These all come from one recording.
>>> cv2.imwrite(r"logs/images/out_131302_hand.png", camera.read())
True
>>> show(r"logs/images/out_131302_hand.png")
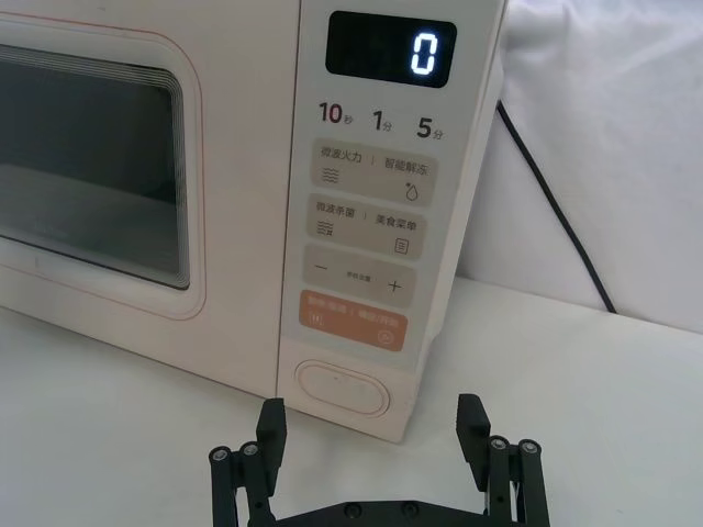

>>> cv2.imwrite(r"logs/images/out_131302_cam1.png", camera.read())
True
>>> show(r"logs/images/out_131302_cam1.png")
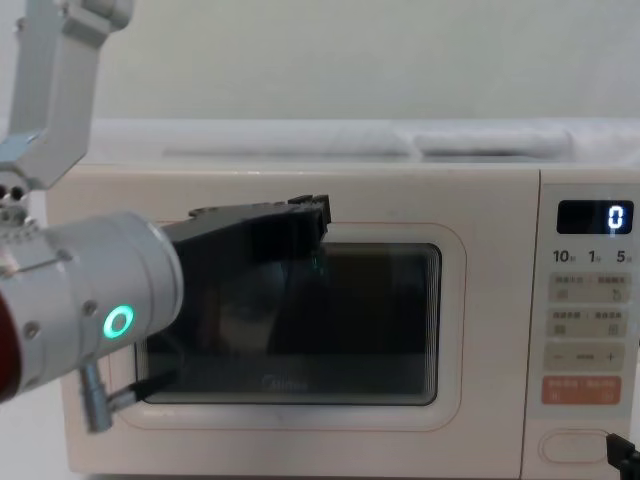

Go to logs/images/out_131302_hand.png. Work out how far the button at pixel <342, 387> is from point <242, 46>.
Around 0.182 metres.
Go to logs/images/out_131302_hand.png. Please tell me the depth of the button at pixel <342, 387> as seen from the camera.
Around 0.248 metres.
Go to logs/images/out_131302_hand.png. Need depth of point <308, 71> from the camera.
Around 0.187 metres.
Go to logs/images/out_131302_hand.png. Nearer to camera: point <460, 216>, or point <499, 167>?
Point <460, 216>.
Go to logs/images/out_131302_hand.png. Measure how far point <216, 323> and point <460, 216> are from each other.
Around 0.155 metres.
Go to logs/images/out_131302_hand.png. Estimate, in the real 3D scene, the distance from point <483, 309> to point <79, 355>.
Around 0.359 metres.
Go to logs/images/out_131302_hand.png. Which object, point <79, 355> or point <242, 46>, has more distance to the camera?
Point <79, 355>.
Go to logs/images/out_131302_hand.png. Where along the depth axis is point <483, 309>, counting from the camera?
Around 0.444 metres.
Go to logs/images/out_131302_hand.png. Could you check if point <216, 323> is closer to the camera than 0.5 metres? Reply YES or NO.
YES.
